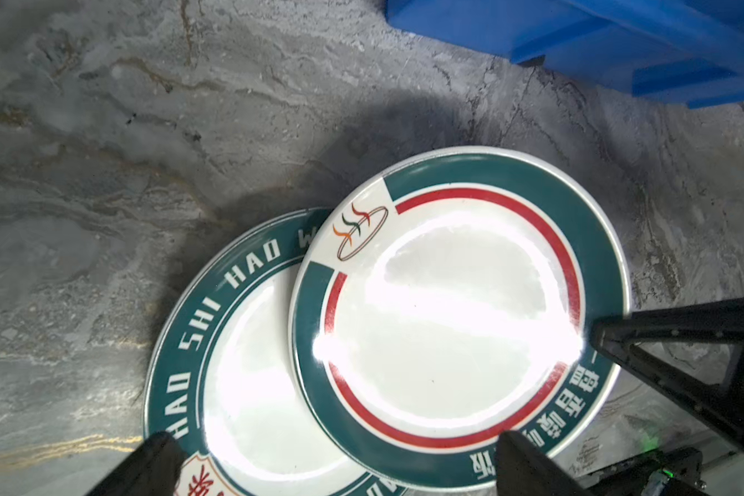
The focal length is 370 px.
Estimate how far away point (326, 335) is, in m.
0.20
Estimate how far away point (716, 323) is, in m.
0.17
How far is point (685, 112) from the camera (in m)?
0.39
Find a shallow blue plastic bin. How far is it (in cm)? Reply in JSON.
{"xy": [722, 31], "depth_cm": 20.6}
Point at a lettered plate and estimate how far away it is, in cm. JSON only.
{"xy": [463, 265], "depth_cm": 20.7}
